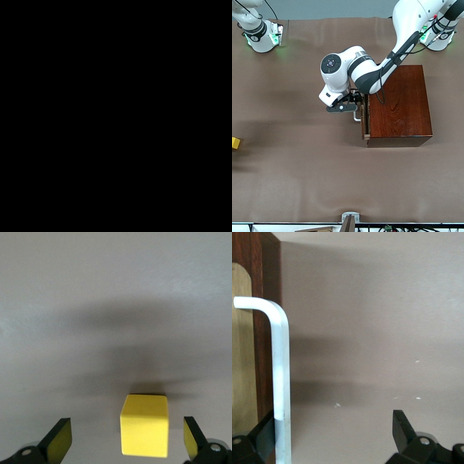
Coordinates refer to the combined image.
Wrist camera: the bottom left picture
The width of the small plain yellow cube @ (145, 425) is 51 millimeters.
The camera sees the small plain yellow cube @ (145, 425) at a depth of 200 millimeters.
